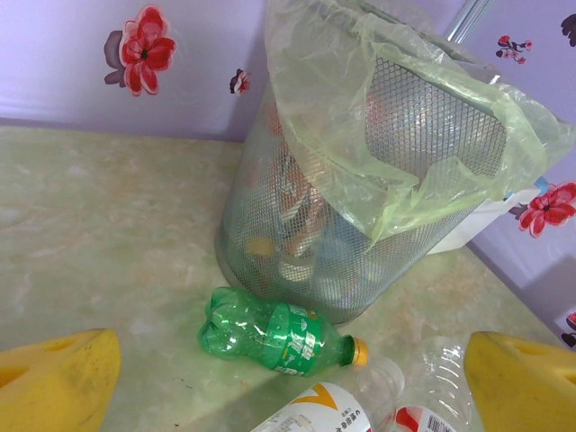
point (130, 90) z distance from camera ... 19.4 in
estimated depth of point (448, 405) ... 15.2 in
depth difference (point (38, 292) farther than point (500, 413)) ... 8.8 in
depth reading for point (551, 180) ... 25.4 in
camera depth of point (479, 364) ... 3.2 in
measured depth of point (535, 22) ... 25.6 in
